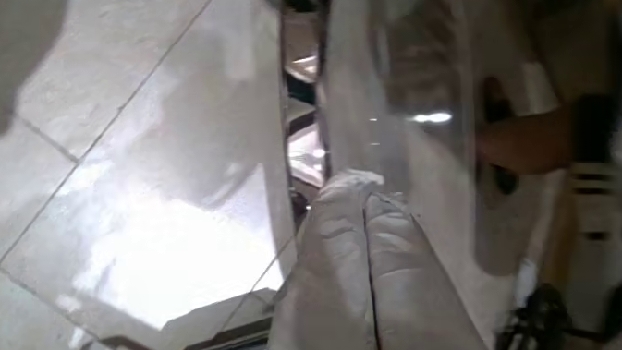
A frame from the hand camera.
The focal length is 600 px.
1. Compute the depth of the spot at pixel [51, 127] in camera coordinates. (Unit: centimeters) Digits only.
106.6
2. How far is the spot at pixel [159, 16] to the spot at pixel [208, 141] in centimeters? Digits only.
23.9
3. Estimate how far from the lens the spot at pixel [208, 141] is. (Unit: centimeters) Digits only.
109.0
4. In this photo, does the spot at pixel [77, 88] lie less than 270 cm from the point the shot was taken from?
Yes
